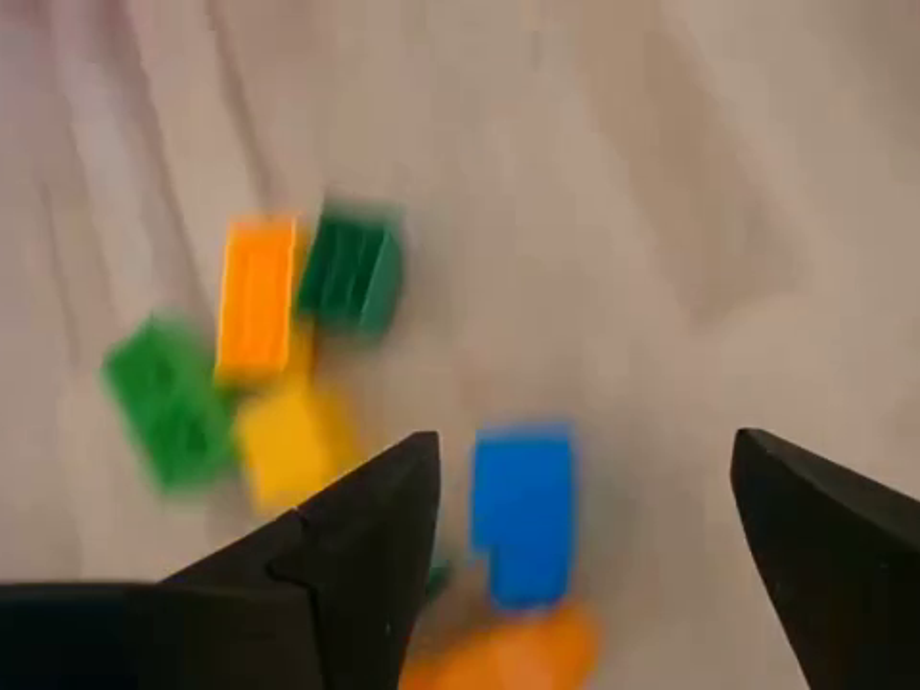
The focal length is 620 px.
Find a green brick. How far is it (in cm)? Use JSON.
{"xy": [161, 363], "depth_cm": 23.6}
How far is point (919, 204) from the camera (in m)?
0.222
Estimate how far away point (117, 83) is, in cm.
30.8
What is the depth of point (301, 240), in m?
0.252
